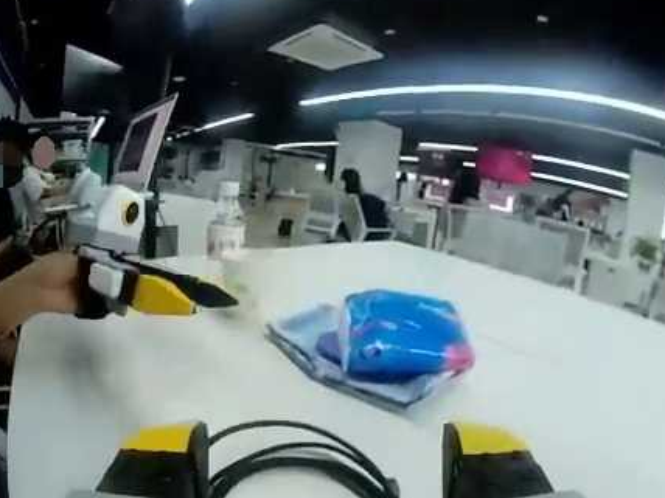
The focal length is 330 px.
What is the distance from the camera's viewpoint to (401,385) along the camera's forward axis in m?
0.287

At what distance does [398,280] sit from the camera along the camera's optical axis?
2.424 ft

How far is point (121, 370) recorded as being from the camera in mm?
270

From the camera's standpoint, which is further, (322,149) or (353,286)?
(322,149)

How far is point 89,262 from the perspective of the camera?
0.236 meters

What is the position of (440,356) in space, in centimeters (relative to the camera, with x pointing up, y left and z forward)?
(-10.4, -10.8, 30.0)

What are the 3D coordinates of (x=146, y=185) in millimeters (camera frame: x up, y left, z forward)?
(152, 413, 645)

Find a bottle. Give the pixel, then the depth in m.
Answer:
(227, 244), 0.466 m

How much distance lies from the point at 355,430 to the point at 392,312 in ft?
0.412

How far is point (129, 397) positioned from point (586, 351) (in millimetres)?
657

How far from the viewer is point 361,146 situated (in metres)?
4.655

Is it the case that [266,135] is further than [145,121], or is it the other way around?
[266,135]

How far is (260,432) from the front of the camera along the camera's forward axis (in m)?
0.229

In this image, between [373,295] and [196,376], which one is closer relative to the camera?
[196,376]

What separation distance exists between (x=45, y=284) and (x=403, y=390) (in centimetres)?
35.7

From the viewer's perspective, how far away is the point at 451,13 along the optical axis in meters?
2.248

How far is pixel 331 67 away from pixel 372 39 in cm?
66.8

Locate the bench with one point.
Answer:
[600, 415]

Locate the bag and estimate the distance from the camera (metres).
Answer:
(396,334), 0.308 metres

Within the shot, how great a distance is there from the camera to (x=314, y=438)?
0.759 feet
